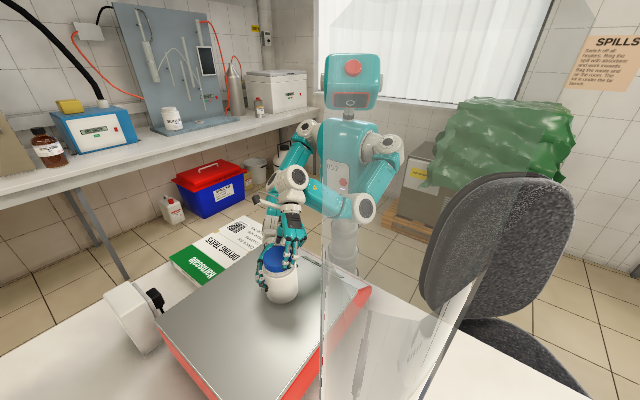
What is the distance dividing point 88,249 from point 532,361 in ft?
9.52

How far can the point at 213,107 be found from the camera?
2.33 m

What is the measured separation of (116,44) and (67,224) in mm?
1422

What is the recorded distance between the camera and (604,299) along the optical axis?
1.69 m

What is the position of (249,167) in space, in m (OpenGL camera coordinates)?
(-0.839, 0.387, -2.953)

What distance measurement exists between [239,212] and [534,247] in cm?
233.7

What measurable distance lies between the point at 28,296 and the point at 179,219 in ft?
3.42

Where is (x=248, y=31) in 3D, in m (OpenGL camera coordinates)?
(-0.761, 1.793, -2.641)

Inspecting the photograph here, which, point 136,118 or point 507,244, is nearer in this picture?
point 507,244

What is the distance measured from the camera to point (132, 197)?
2.24 m

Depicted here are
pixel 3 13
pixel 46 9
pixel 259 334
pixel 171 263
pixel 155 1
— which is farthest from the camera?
pixel 155 1

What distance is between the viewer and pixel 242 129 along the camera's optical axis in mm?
2138

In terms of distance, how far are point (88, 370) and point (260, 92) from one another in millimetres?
2523

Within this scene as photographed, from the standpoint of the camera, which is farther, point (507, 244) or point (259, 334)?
point (507, 244)

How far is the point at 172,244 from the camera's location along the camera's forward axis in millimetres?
2126

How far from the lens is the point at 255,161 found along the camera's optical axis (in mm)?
3178

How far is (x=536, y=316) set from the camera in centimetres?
157.3

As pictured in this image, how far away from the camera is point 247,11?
2565 mm

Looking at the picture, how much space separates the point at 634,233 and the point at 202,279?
2.81m

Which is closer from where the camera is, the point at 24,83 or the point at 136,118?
the point at 24,83

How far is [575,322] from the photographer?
5.053 ft

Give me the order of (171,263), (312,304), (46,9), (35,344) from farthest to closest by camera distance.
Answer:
1. (46,9)
2. (171,263)
3. (35,344)
4. (312,304)

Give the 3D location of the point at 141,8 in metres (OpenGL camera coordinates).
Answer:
(-1.226, 1.315, -1.704)
